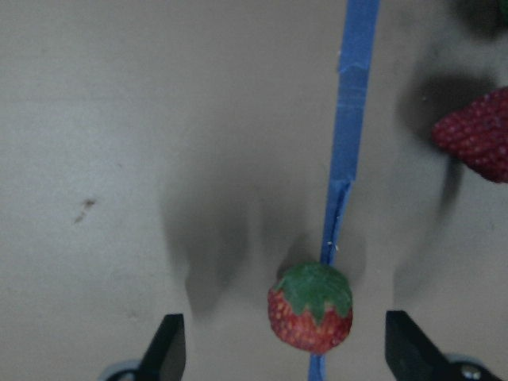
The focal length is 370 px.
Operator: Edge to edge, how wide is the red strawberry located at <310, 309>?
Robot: 30 millimetres.
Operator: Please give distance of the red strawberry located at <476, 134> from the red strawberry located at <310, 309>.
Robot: 78 millimetres.
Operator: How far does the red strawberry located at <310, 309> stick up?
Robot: 28 millimetres.
